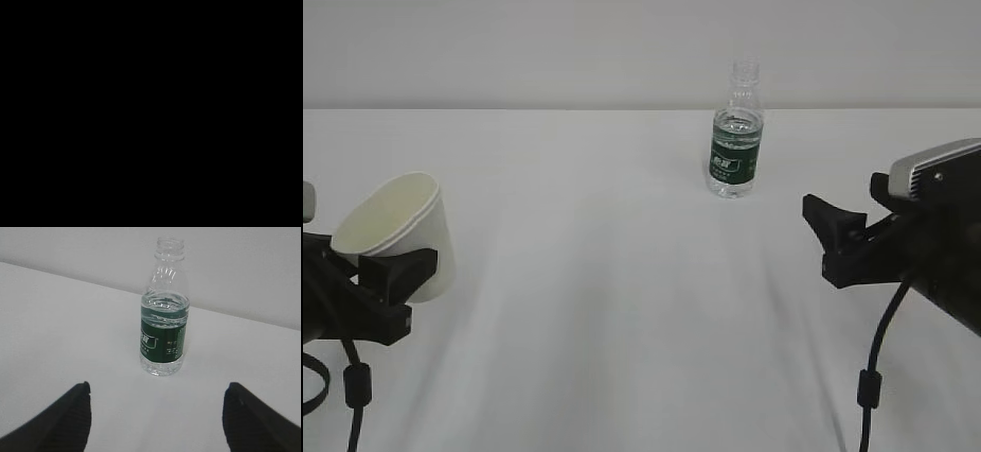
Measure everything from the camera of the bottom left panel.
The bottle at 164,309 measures 59 mm across.
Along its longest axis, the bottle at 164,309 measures 173 mm.
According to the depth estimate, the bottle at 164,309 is 299 mm from the camera.
